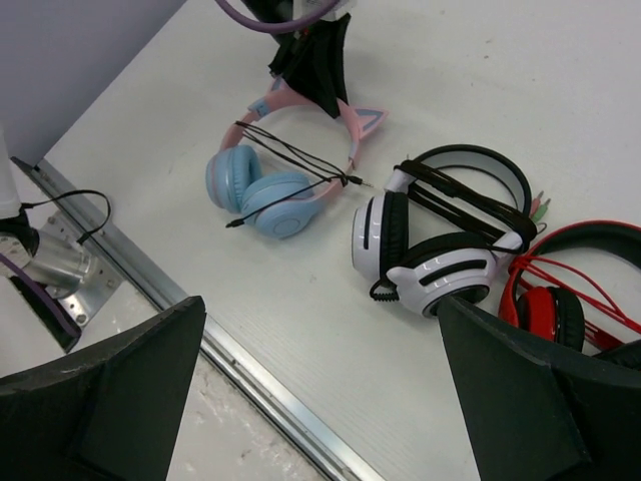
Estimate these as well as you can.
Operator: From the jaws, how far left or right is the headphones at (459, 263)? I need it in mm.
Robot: Right 118 mm
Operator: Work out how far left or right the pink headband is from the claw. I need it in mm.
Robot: Right 50 mm
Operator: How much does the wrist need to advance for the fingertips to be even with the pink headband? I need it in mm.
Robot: 356 mm
